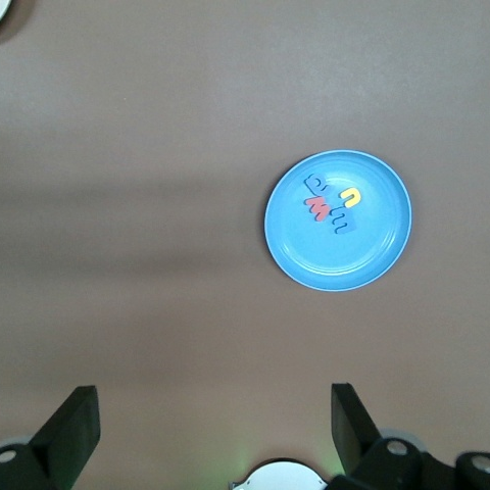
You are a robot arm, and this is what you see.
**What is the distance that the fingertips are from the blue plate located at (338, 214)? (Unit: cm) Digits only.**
42.4

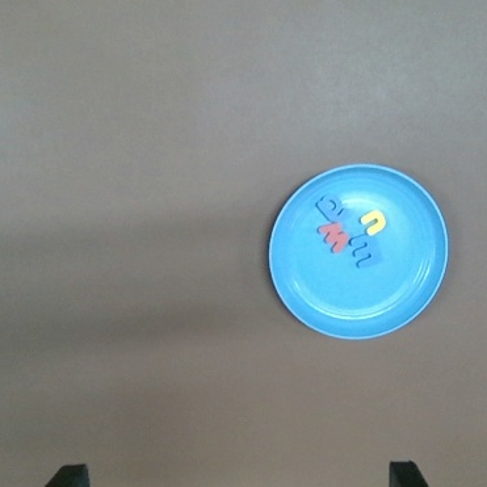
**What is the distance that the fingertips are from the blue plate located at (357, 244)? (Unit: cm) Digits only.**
43.7

